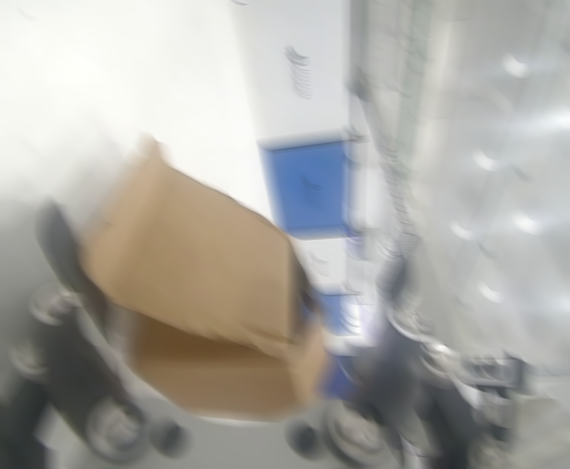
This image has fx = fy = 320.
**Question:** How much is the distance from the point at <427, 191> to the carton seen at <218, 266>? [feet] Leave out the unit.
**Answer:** 24.4

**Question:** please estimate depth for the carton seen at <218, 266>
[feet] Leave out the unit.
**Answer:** 0.4

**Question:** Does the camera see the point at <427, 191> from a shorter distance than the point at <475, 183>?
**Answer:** No

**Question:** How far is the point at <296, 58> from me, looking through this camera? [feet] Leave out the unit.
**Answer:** 9.0

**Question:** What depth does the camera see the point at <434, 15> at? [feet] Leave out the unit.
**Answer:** 15.5

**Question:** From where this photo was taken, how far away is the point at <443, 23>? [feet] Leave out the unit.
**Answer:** 15.6

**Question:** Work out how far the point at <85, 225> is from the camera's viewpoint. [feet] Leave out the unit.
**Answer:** 0.4

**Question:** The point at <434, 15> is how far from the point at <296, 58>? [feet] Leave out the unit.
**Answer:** 11.0

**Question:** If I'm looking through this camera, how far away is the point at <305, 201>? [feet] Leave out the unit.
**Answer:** 12.7

